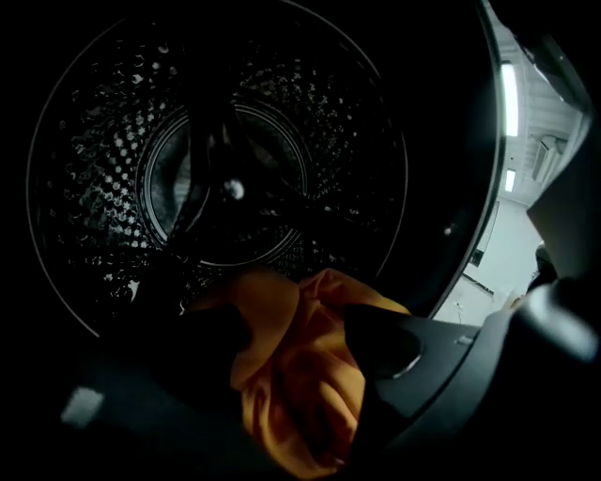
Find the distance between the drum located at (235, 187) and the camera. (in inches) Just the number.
15.3
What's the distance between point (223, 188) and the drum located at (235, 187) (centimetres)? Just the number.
3.3
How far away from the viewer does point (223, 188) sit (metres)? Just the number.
0.374
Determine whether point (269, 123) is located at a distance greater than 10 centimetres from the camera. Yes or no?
Yes
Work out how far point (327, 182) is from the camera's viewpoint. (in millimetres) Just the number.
398
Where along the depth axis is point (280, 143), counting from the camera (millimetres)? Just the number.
391
